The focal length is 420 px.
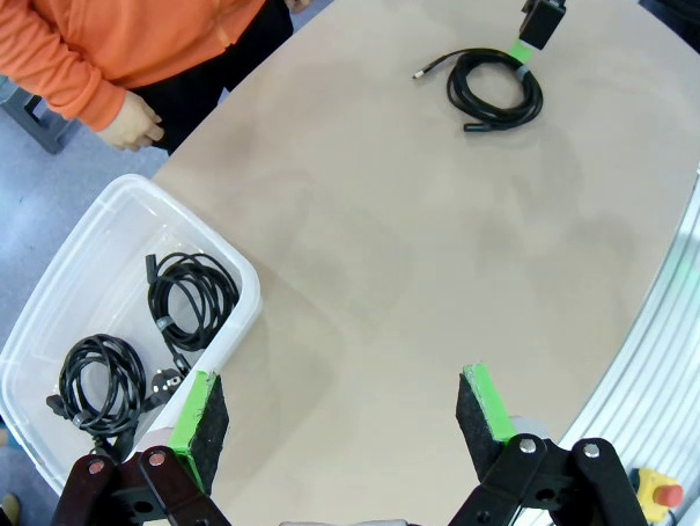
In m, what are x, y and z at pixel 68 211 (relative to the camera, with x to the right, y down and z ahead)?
(-1.194, -0.224, 1.499)

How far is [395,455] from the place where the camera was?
0.423 m

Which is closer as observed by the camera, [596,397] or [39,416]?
[39,416]

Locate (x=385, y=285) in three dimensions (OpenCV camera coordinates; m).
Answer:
(0.040, 0.025, 0.464)

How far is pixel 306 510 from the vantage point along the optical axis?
1.360ft

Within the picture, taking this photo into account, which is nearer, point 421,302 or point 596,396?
point 421,302

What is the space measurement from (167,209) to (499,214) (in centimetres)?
37.0

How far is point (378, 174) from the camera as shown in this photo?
0.492 metres

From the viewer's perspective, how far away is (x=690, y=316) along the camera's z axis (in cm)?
56.2

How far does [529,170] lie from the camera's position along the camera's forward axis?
1.581 feet

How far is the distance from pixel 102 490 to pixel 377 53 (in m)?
0.578

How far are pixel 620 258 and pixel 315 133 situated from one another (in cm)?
41.7

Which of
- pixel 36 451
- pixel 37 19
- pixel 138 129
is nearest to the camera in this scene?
pixel 36 451

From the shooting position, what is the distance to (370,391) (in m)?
0.440

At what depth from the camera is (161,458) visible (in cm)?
8.8

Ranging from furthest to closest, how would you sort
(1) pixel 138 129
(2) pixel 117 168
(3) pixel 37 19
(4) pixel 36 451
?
(2) pixel 117 168 > (1) pixel 138 129 > (3) pixel 37 19 > (4) pixel 36 451

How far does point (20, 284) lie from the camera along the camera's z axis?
1448mm

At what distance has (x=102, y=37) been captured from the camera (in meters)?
0.443

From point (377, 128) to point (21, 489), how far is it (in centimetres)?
202.8

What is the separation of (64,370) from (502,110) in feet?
2.069

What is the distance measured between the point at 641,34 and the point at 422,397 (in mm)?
701

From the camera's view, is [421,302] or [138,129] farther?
[138,129]

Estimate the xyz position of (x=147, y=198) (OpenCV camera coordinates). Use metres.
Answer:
(-0.211, -0.068, 0.401)
